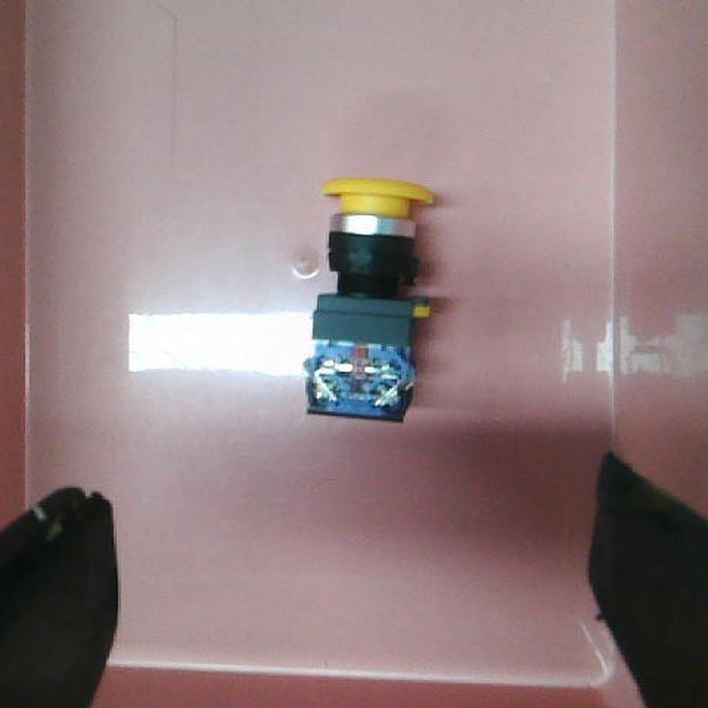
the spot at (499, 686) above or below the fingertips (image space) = below
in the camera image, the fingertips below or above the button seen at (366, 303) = below
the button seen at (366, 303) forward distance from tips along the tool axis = 5 in
